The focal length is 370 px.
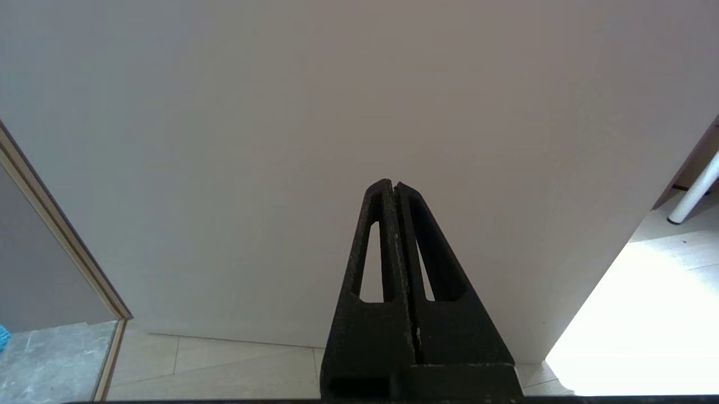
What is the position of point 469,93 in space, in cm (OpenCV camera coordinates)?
(12.7, -14.0, 43.3)

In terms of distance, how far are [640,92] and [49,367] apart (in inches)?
45.79

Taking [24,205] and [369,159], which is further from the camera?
[24,205]

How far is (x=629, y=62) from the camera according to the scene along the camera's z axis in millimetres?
399

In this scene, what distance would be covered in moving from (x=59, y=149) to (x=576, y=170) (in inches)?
28.78

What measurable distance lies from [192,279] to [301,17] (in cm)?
53.3

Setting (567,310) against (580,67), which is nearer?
(580,67)

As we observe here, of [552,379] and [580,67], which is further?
[552,379]

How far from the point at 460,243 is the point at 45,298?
874 mm

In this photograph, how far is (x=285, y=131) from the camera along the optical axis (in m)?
0.479

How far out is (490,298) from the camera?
2.241 feet

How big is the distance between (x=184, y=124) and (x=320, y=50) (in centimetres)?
21.4

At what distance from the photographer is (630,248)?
1127mm

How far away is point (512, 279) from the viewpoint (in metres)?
0.647

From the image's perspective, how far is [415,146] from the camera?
0.484 m

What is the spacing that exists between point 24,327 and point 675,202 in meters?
1.937

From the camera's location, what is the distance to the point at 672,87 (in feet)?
1.360

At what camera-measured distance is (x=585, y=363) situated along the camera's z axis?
862 millimetres

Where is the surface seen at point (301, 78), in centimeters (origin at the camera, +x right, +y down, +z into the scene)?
(-7.4, -15.8, 43.1)

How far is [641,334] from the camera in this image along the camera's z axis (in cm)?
92.6

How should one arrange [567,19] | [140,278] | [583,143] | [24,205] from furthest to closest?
[140,278]
[24,205]
[583,143]
[567,19]

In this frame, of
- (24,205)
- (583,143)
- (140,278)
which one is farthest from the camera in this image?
(140,278)

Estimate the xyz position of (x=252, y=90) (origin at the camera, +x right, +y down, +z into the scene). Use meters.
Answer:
(-0.137, -0.149, 0.444)
